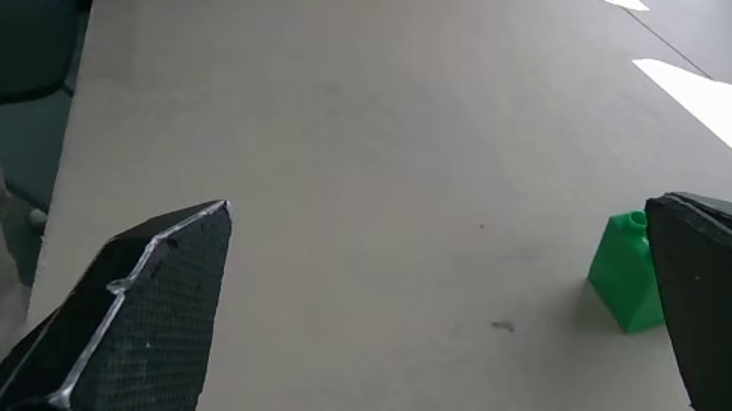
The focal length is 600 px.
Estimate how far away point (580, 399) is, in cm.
21.1
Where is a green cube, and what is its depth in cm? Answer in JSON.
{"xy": [628, 271], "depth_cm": 22.5}
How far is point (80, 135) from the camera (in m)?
0.326
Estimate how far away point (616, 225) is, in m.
0.228
